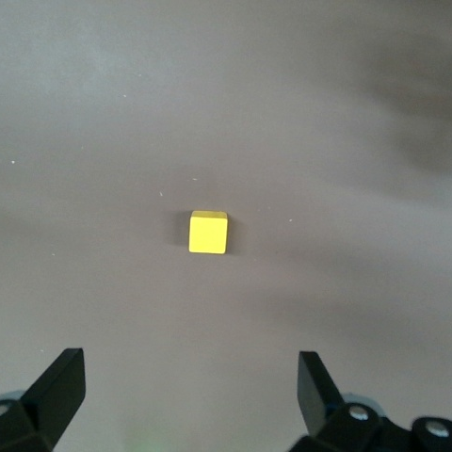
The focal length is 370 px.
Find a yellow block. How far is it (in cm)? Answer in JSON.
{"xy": [207, 225], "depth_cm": 48.5}
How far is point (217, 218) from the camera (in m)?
0.486
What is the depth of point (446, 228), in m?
0.528
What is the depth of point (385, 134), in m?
0.500
